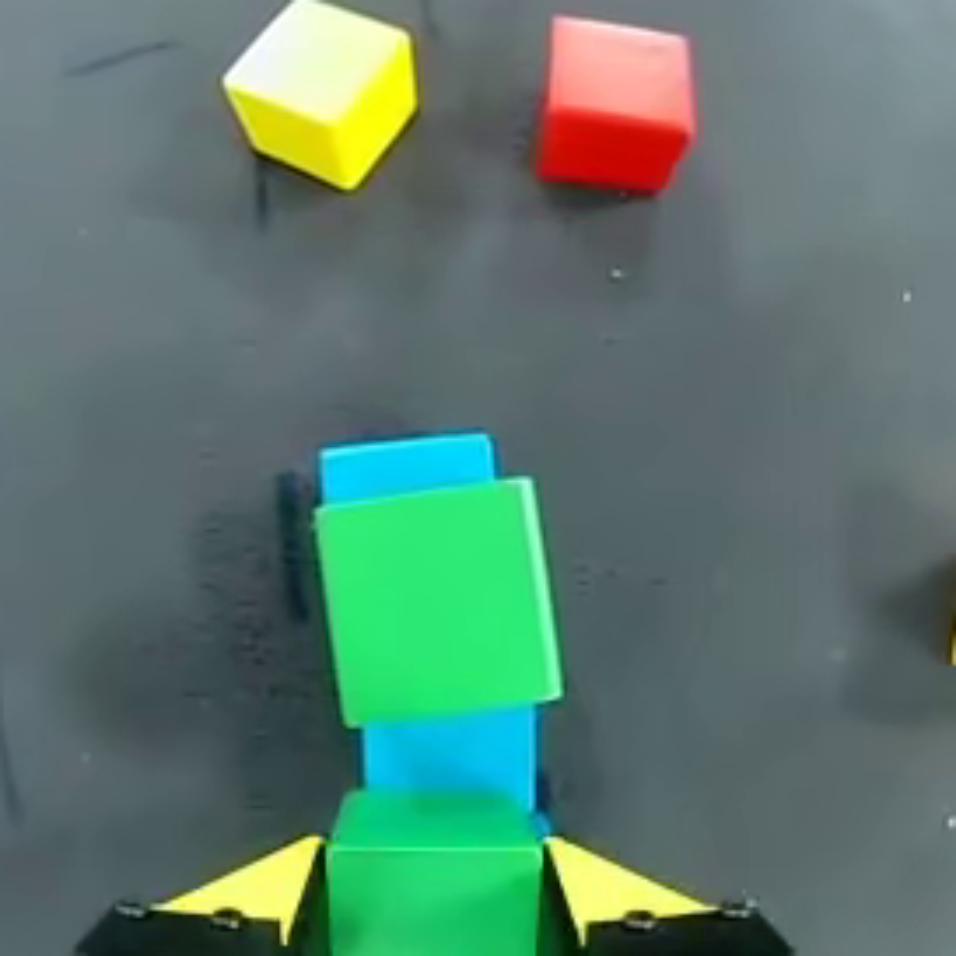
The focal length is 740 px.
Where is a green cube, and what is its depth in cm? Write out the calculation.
Location: (439, 579)
Opposite edges: (424, 494), (454, 713)
Span in pixels = √((454 − 424)² + (713 − 494)²) = 221 px
Actual span ≈ 2.9 cm
Depth = focal length × actual span / span in pixels = 740 × 2.9 / 221 = 9.7 cm
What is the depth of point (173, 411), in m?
0.159
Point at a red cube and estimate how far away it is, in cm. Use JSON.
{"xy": [618, 96], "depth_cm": 12.6}
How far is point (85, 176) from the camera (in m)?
0.162
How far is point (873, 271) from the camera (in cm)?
15.3
